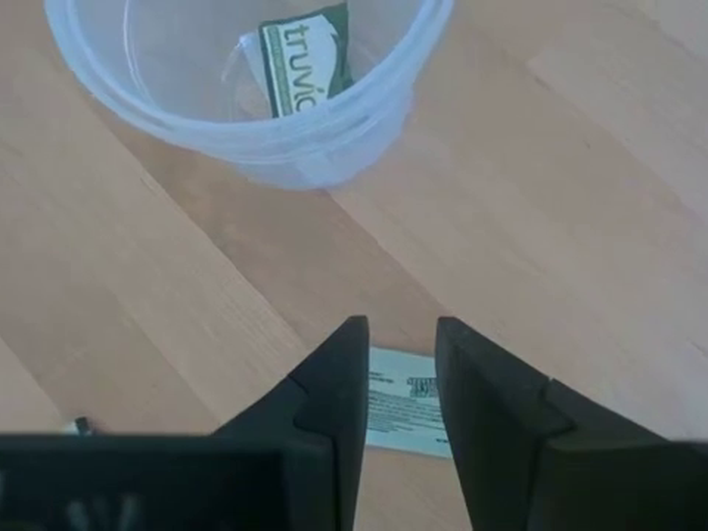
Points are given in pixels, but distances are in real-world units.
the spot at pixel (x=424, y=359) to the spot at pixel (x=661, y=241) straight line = 10 cm
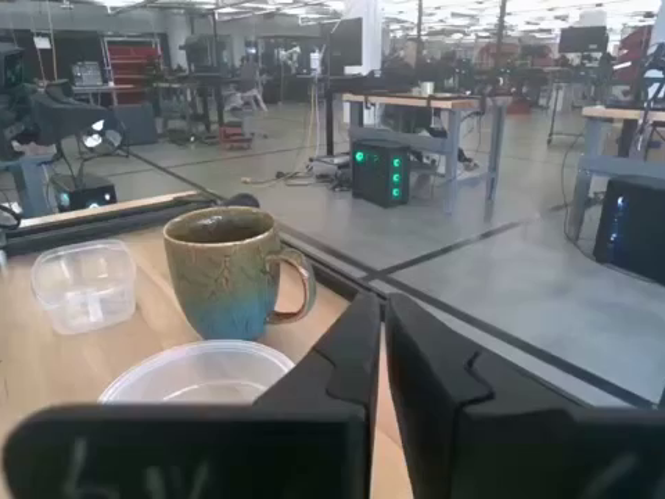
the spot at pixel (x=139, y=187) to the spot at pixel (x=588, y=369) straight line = 355 cm
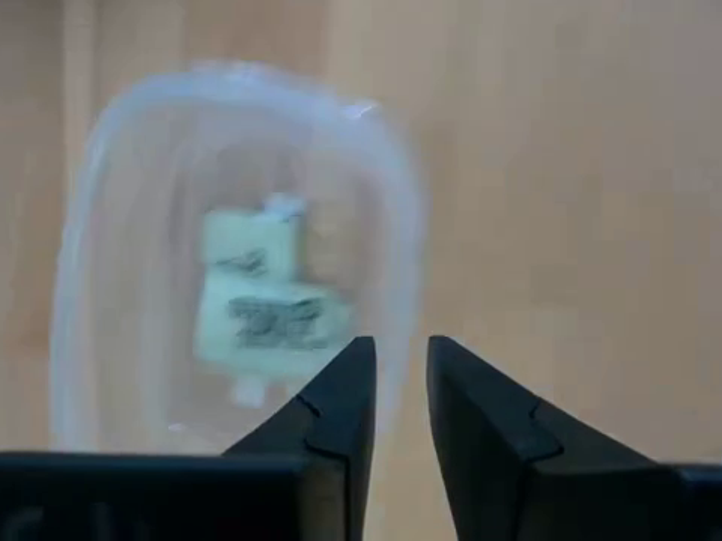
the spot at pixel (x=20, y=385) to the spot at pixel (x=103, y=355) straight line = 4 cm
